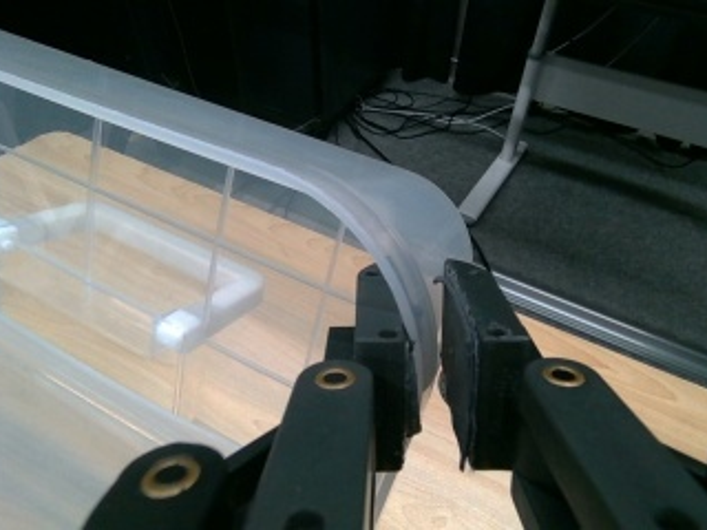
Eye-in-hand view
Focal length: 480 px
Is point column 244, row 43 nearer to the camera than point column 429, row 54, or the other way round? point column 244, row 43
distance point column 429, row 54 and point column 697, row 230 1.2 m
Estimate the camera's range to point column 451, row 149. 1.7 m
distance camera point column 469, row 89 2.0 m
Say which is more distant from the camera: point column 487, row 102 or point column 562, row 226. point column 487, row 102
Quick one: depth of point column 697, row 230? 1.4 m
